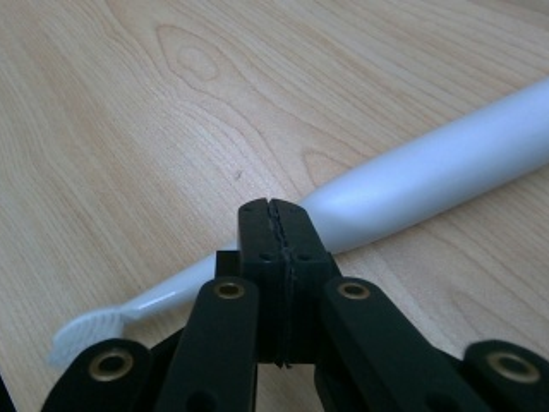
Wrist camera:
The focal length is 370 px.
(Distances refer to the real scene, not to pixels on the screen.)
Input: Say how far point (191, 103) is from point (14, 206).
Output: approx. 0.086 m
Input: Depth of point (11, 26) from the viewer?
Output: approx. 0.186 m
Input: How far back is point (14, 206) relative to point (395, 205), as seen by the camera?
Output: approx. 0.025 m
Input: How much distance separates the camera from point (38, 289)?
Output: approx. 0.132 m
